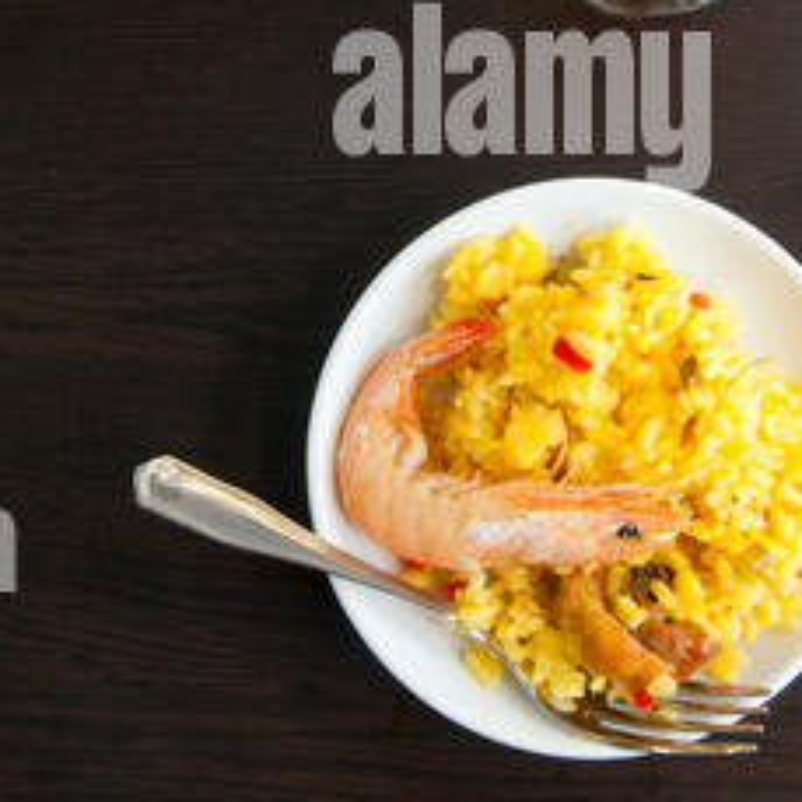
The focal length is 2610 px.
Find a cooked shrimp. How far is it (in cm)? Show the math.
Position in the image: (474, 502)
Endpoints: (344, 422), (628, 555)
Apparent size = √((628 - 344)² + (555 - 422)²) = 314 px
Actual size ≈ 8.8 cm
Distance from the camera = focal length × actual size / apparent size = 2610 × 8.8 / 314 = 73.1 cm
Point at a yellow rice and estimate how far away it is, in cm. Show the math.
Position in the image: (635, 436)
Endpoints: (464, 246), (793, 625)
Apparent size = √((793 - 464)² + (625 - 246)²) = 502 px
Actual size ≈ 14.2 cm
Distance from the camera = focal length × actual size / apparent size = 2610 × 14.2 / 502 = 73.8 cm
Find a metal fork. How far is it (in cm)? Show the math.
Position in the image: (302, 548)
Endpoints: (134, 478), (751, 751)
Apparent size = √((751 - 134)² + (751 - 478)²) = 675 px
Actual size ≈ 18.7 cm
Distance from the camera = focal length × actual size / apparent size = 2610 × 18.7 / 675 = 72.3 cm
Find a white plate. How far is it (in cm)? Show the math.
Position in the image: (695, 257)
Endpoints: (358, 628), (779, 250)
Apparent size = √((779 - 358)² + (628 - 250)²) = 566 px
Actual size ≈ 16.5 cm
Distance from the camera = focal length × actual size / apparent size = 2610 × 16.5 / 566 = 76.1 cm
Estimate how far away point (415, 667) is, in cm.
72.9
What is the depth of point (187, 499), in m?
0.692
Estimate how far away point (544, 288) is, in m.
0.756
